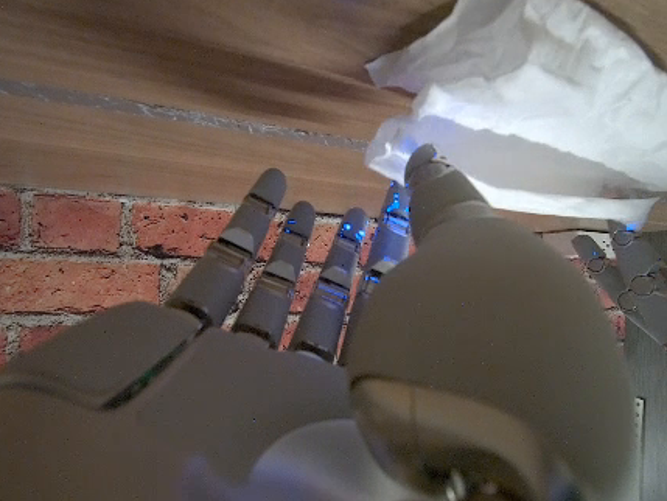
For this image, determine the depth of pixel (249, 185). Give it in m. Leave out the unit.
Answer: 0.361
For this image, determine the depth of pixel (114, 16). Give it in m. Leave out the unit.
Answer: 0.125
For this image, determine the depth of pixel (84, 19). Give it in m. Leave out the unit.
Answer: 0.128
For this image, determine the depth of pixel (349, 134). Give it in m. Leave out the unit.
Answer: 0.222
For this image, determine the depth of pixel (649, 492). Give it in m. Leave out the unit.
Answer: 1.487
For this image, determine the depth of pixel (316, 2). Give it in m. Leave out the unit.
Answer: 0.117
